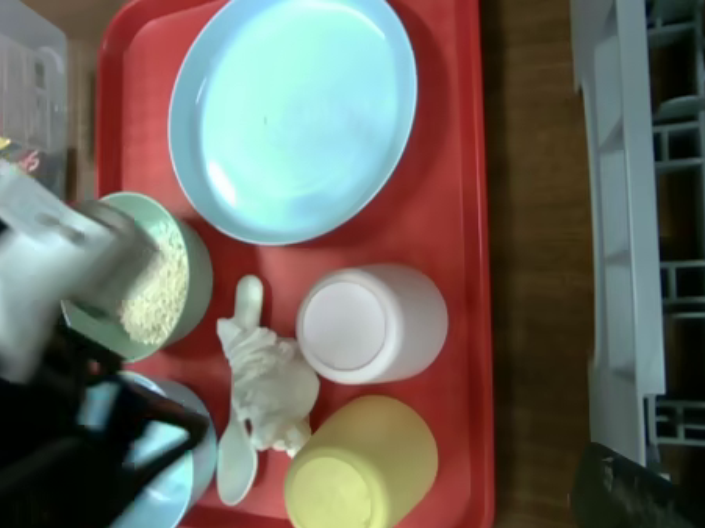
fingers-to-blue plate @ 291,110 vertical offset, gripper frame: 1.3 inches up
the blue plate @ 291,110 side relative to gripper (left/right): left
the blue plate @ 291,110 along-axis offset from the gripper tips: 11.9 inches
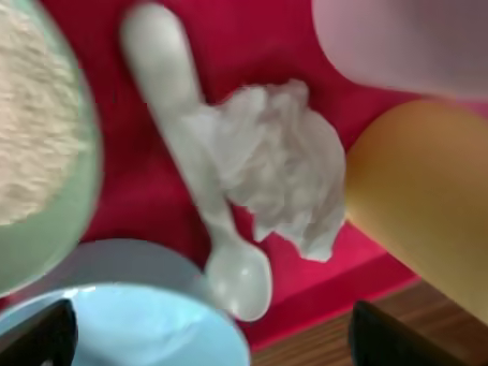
fingers-to-crumpled white tissue @ 285,173 vertical offset, gripper frame: 0.9 inches up
the crumpled white tissue @ 285,173 side relative to gripper (left/right): right
the white spoon @ 195,183 along-axis offset from the gripper tips: 2.7 inches
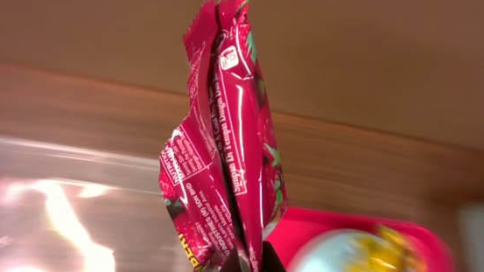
fingers-to-red wrapper @ 225,163 vertical offset, gripper frame: 1.3 inches up
